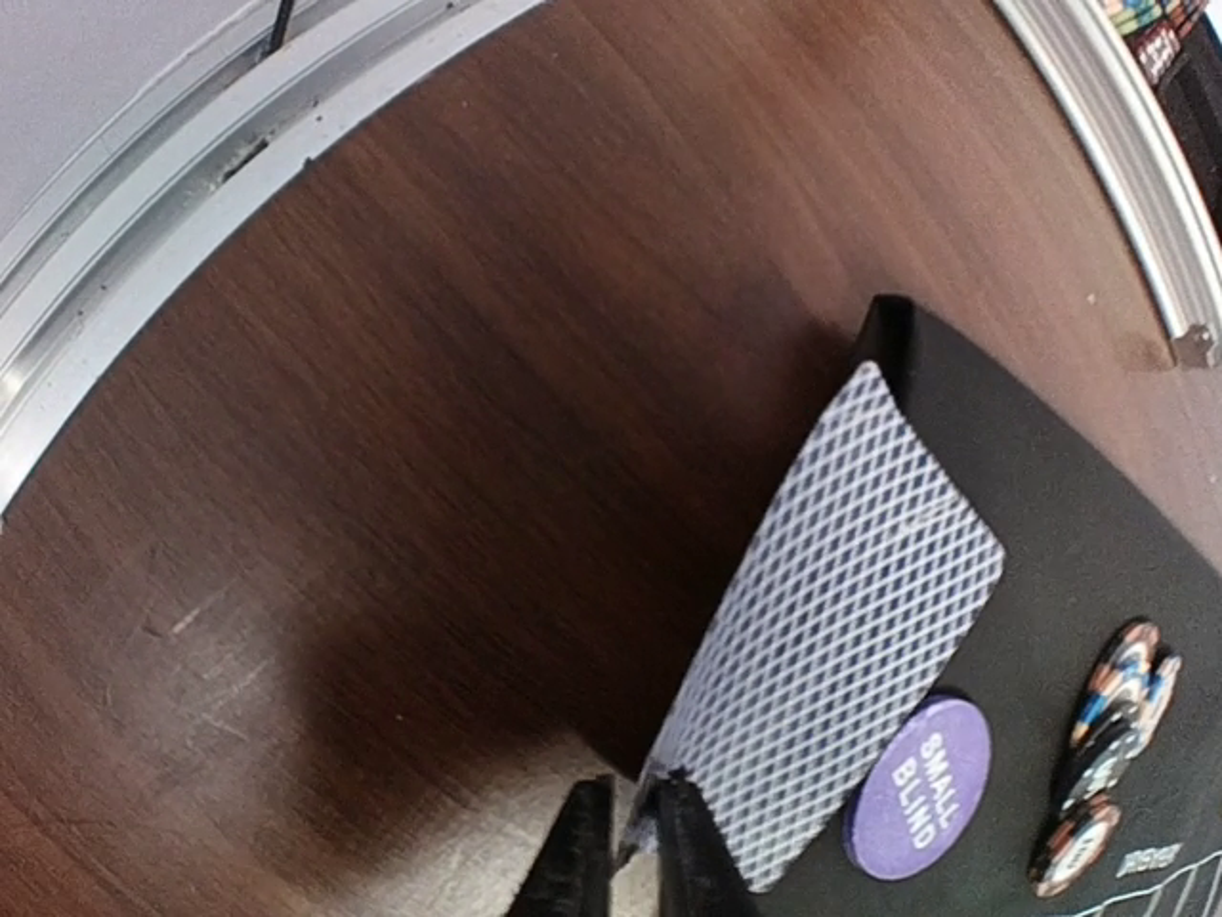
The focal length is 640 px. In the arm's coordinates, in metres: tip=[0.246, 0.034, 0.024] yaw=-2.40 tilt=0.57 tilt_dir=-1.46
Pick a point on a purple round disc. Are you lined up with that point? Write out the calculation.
Purple round disc: at (923, 791)
Where the gripper would land: (603, 766)
Offset right in the picture ≈ 0.073 m
Offset up in the picture ≈ -0.021 m
Picture right, in the arm's axes = (cos(yaw), sin(yaw)) = (cos(-2.40), sin(-2.40)) = (-0.737, -0.675)
Picture up, in the arm's axes = (-sin(yaw), cos(yaw)) = (0.675, -0.737)
Move = offset right × picture right + offset up × picture up = 0.073 × (-0.737, -0.675) + (-0.021) × (0.675, -0.737) = (-0.068, -0.034) m
Goal = tip + move = (0.246, 0.034) + (-0.068, -0.034) = (0.178, 0.000) m
Distance to move = √((-0.068)² + (-0.034)²) = 0.076 m
Lined up (within 0.02 m)? 0.076 ≥ 0.02, so no
